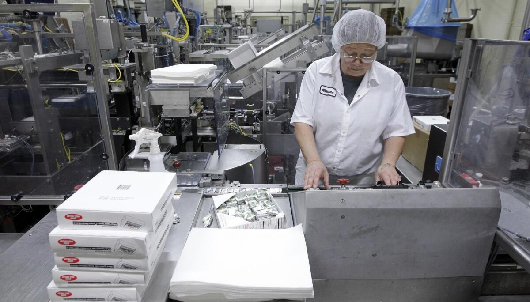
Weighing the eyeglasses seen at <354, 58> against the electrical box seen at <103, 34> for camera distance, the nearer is the eyeglasses.
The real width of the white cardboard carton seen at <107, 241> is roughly 0.28 metres.
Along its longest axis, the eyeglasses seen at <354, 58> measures 0.15 metres.
